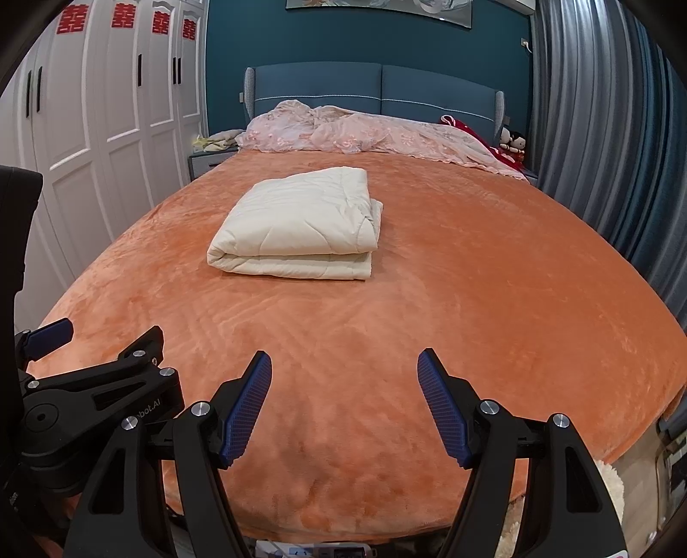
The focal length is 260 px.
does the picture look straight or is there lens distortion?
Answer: strong fisheye distortion
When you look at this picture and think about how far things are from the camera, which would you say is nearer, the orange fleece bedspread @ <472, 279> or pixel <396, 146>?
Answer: the orange fleece bedspread @ <472, 279>
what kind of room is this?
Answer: a bedroom
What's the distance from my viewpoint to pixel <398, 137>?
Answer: 1.33 m
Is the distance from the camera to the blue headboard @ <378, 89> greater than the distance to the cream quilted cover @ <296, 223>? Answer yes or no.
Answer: yes
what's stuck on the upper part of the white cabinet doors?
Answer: red chinese character decorations
